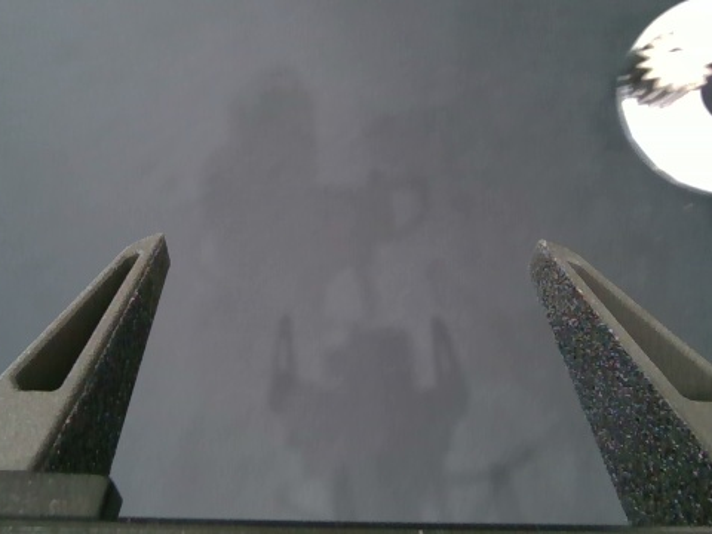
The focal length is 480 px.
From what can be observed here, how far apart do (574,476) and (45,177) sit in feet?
1.420

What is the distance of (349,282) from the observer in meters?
0.339

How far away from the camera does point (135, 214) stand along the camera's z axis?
0.344m

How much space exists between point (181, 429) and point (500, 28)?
36.8 centimetres

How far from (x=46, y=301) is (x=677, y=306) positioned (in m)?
0.440

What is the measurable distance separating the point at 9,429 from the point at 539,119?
36.0 centimetres

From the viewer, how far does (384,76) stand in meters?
0.356

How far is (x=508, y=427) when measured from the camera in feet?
1.076

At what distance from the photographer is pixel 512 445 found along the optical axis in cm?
32.7

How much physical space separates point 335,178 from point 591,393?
26.7 cm

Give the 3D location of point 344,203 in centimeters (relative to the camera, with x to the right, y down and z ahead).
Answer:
(-0.9, -4.5, 34.5)

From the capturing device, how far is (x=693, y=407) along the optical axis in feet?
0.265

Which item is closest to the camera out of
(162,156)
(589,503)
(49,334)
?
(49,334)

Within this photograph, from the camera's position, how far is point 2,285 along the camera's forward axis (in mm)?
338

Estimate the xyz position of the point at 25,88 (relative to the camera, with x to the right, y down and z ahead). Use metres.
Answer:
(-0.262, -0.142, 0.356)

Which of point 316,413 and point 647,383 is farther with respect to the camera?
point 316,413

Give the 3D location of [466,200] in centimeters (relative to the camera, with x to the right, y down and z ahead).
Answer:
(7.6, -4.6, 34.4)

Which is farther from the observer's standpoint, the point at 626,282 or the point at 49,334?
the point at 626,282

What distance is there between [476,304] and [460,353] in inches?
1.38

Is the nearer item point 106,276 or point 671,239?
point 106,276

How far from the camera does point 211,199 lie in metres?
0.345

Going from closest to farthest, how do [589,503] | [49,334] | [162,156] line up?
[49,334] < [589,503] < [162,156]

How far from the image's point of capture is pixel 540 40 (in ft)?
1.174
